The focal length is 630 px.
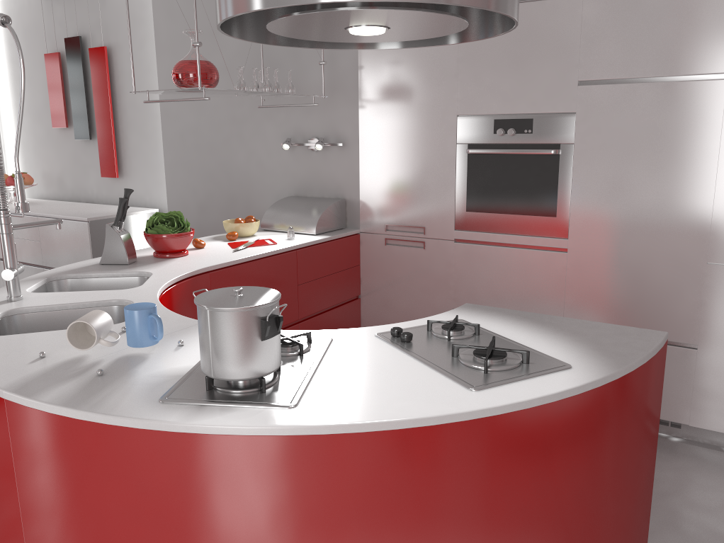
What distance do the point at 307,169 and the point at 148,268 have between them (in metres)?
1.42

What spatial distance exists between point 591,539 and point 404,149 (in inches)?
91.9

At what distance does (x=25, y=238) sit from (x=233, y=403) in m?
4.17

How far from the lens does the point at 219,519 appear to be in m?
1.27

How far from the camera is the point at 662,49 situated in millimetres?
2683

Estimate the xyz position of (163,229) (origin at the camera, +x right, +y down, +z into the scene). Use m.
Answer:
(-0.91, -0.19, 2.87)

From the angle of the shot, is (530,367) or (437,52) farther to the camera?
(437,52)

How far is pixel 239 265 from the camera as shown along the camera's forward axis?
285cm

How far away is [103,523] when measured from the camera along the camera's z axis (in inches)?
52.6

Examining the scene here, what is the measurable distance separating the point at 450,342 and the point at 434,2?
89 cm

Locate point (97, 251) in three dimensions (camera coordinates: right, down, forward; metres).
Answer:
(-1.85, -0.14, 4.40)

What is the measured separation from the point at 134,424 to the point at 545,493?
89cm

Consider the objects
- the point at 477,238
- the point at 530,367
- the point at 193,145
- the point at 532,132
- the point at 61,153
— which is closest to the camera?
the point at 530,367

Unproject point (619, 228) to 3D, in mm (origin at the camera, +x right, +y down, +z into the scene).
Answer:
(1194, -200, 2912)

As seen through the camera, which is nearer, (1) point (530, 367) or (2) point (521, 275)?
(1) point (530, 367)

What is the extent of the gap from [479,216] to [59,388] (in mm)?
2334

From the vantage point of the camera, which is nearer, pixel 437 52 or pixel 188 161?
pixel 437 52

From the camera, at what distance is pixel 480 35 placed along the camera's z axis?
5.00ft

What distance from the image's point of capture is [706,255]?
8.99 ft

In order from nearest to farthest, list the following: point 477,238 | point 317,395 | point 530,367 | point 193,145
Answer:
point 317,395, point 530,367, point 477,238, point 193,145

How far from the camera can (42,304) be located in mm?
2115

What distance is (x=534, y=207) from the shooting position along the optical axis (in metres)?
3.11

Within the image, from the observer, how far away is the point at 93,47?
496 centimetres
